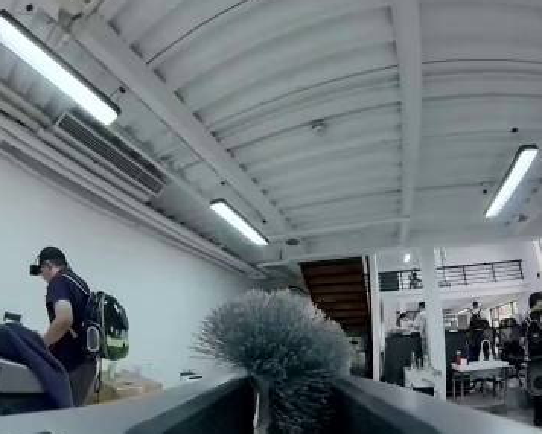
Query: what is distance of pixel [497, 210] to the camera
[metres] Roughly is fine. Leave out the unit.
Result: 1.9
Query: Depth of pixel [439, 95] from the viewer (metres)? Roughly is fine. Leave out the unit.
Result: 1.4
Query: Tell me the distance from the viewpoint to pixel [448, 210]. [metres] Roughly is fine. Leave out the unit.
Result: 2.6
Query: Can you estimate how far pixel [497, 210] is from pixel [357, 325] (metres)? Roughly is fine. Leave out the unit.
Result: 3.1
